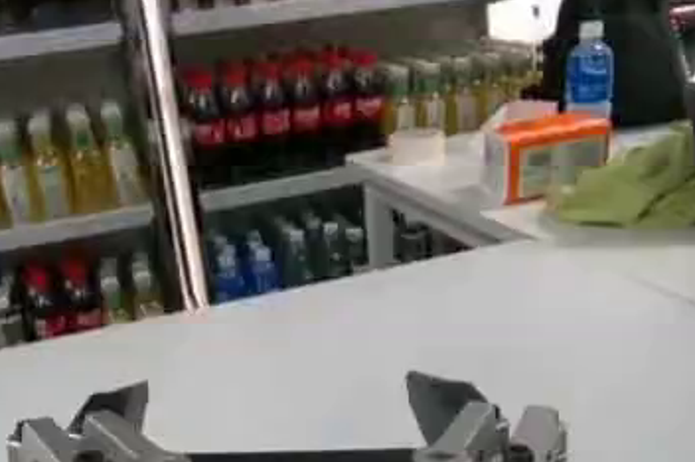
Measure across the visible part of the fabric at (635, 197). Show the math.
Actual size ≈ 8.6 cm
Edge pixels: (615, 158), (650, 227)
Apparent size = √((650 − 615)² + (227 − 158)²) = 77 px
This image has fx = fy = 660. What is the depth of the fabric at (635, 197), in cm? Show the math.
Distance from the camera = focal length × actual size ÷ apparent size = 660 × 8.6 ÷ 77 = 73.7 cm
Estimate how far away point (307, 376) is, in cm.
49.3
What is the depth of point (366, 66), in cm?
142.8
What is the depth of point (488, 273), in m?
0.634
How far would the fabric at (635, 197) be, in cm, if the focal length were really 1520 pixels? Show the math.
Distance from the camera = focal length × actual size ÷ apparent size = 1520 × 8.6 ÷ 77 = 169.8 cm
